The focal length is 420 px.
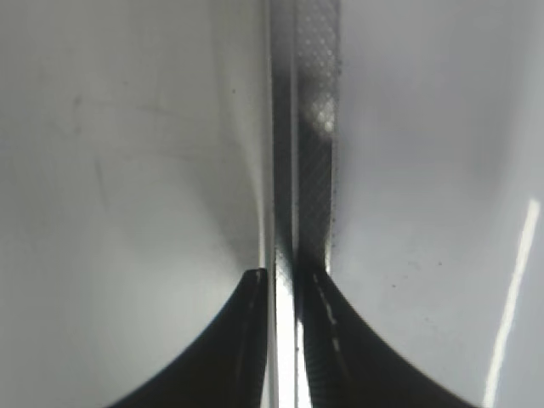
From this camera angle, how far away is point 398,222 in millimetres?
104

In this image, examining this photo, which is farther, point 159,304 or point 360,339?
point 159,304

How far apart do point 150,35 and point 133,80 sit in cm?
1.1

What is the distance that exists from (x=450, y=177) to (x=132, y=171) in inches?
3.10

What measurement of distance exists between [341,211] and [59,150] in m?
0.07

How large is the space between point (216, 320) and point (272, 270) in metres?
0.02

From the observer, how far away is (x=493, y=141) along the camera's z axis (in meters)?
0.10

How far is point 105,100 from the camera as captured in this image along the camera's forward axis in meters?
0.10

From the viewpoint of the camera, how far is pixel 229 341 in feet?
0.27

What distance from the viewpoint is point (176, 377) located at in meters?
0.07

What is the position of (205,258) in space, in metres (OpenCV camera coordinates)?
(-0.019, 0.018, 0.116)

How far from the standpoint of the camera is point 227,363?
7.3cm

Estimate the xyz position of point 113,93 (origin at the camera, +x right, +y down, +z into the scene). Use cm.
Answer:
(-3.9, -2.4, 10.2)

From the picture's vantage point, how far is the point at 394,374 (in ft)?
0.23

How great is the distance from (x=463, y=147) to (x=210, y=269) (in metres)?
0.07

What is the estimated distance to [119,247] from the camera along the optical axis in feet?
0.38

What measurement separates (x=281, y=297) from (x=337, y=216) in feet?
0.09

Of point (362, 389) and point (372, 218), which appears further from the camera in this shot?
point (372, 218)

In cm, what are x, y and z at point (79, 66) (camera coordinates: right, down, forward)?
(-4.6, -3.0, 10.0)

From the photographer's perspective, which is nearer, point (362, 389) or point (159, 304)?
point (362, 389)

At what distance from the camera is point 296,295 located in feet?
0.36
